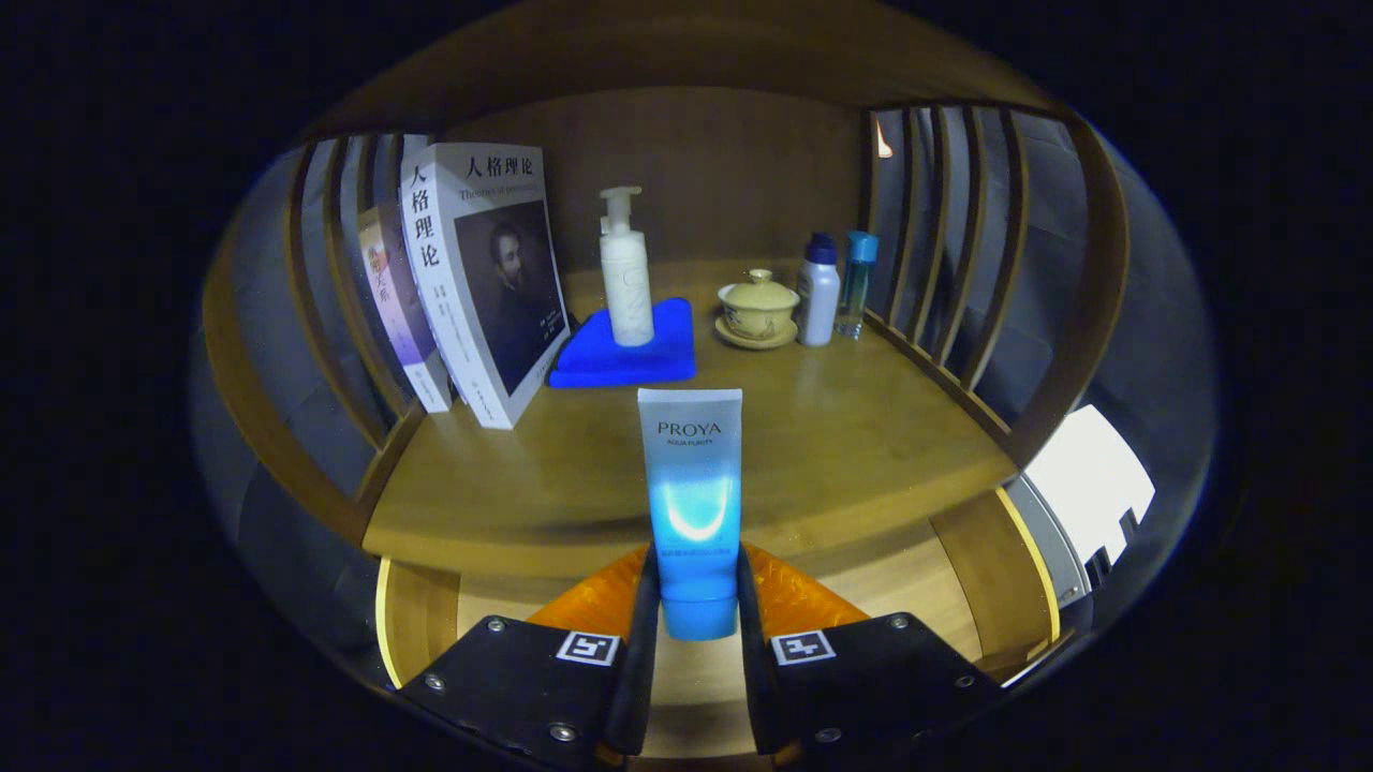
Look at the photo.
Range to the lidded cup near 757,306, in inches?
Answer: 12.6 inches.
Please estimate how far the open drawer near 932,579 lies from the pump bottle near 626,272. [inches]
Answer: 17.6 inches.
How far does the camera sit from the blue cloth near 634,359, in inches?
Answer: 12.5 inches.
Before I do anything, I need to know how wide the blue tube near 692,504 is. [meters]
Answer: 0.032 meters.
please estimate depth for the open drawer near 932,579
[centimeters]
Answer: 23.9 centimeters.
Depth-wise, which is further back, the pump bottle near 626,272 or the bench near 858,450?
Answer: The pump bottle.
